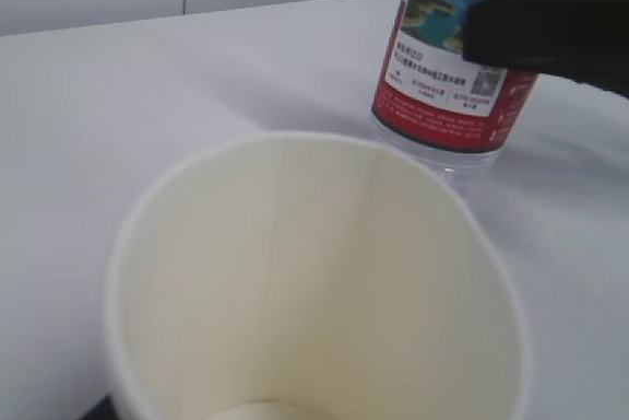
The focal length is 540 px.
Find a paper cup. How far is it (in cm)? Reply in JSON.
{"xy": [319, 348], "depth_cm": 14.1}
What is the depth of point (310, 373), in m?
0.15
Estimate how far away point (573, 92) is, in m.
0.46
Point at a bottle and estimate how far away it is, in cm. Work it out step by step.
Position in the image: (446, 108)
Edge pixels: (387, 50), (517, 115)
Size in the image = √((517 - 387)² + (115 - 50)²) = 145 px
Real size ≈ 6.3 cm
Depth = focal length · real size / size in the image = 540 · 6.3 / 145 = 23.5 cm
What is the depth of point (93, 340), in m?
0.16
